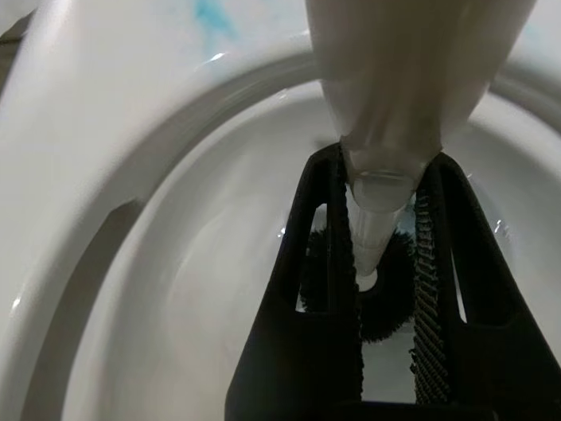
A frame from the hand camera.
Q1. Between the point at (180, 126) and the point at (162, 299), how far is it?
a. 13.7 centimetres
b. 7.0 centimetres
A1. a

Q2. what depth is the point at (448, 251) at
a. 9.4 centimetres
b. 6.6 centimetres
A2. a

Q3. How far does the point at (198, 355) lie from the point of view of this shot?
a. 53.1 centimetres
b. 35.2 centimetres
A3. b

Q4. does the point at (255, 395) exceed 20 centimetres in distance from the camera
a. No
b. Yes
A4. a

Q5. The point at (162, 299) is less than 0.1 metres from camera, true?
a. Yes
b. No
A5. b

